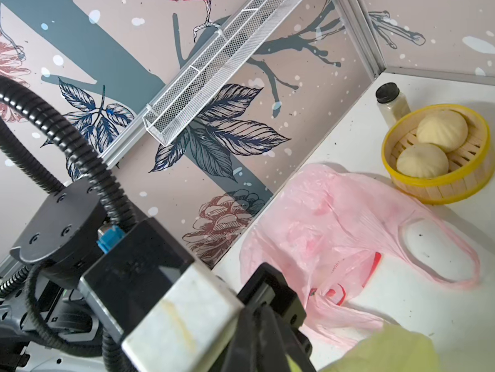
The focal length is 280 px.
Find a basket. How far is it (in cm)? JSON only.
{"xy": [472, 161], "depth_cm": 42.0}
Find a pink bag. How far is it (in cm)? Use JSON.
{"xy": [327, 228], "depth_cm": 57.0}
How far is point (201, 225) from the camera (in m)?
0.773
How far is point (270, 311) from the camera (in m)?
0.094
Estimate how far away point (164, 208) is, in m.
0.714
